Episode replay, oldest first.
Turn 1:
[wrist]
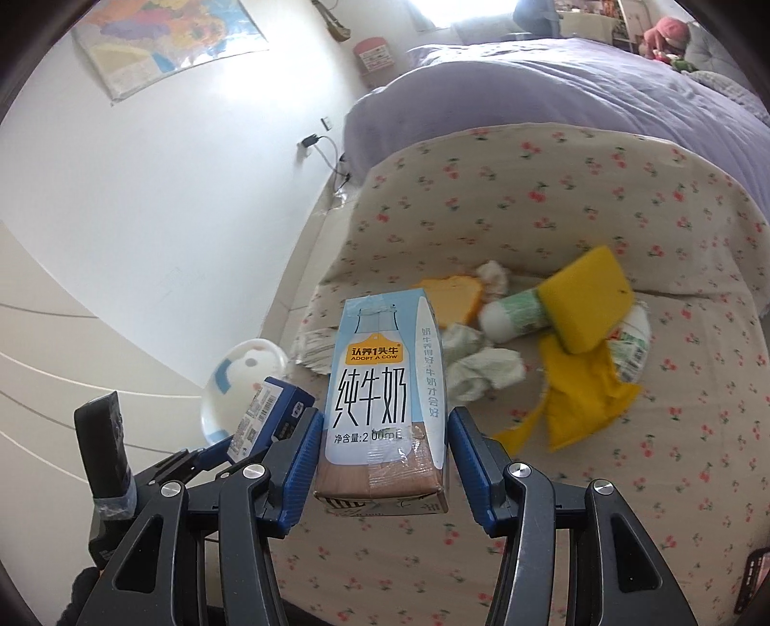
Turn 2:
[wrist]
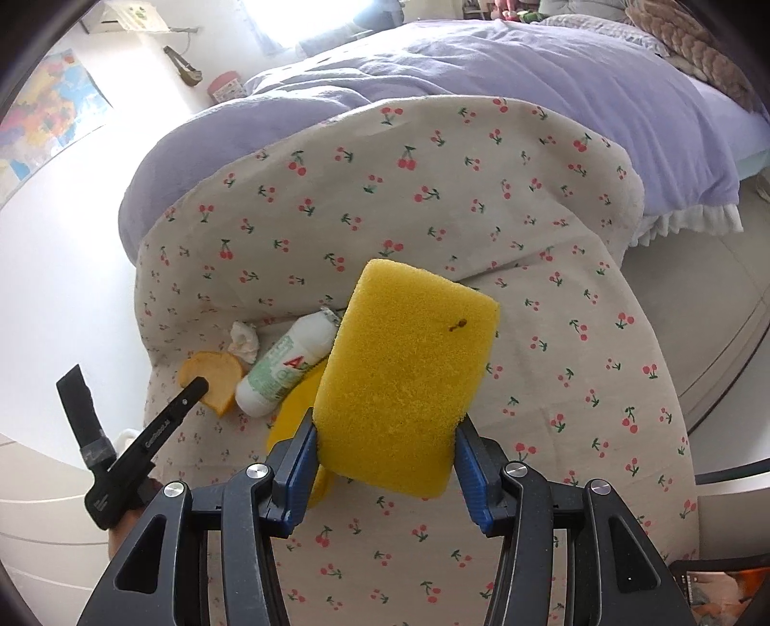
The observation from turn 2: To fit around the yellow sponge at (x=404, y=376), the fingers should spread 5.3cm.
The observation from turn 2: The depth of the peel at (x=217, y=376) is 26.0cm.
